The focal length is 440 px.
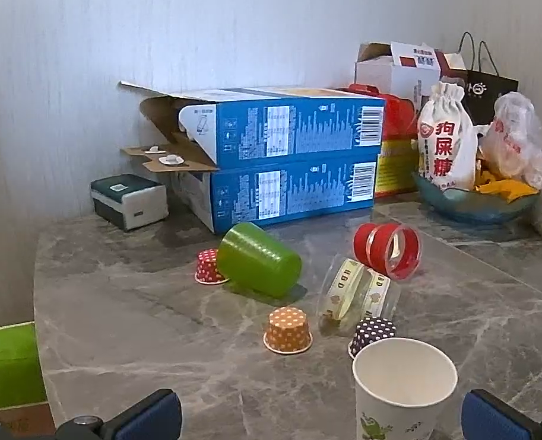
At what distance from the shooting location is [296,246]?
652 millimetres

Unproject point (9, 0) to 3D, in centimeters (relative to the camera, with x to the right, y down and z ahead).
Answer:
(-47.0, -41.0, 61.9)

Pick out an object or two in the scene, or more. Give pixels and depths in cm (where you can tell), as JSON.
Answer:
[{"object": "grey marble table", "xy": [178, 346], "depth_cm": 43.1}, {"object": "white paper cup", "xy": [401, 402]}, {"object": "green cup", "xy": [257, 258], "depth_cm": 50.2}]

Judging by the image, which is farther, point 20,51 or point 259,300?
point 20,51

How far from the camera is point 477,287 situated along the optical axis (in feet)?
1.733

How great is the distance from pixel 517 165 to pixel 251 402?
612 mm

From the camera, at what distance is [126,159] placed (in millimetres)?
836

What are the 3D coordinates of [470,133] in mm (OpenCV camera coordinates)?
(339, -160, 707)

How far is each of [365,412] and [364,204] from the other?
1.884 feet

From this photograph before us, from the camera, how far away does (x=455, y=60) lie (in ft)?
3.358

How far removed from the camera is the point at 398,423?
0.252 metres

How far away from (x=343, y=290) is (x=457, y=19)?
1.035 metres

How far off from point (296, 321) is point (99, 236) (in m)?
0.432

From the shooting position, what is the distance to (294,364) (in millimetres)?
401

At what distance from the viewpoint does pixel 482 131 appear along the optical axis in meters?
0.863

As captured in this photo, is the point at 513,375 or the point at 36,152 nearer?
the point at 513,375

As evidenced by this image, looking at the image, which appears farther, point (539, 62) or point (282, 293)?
point (539, 62)

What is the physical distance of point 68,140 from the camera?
0.765 m
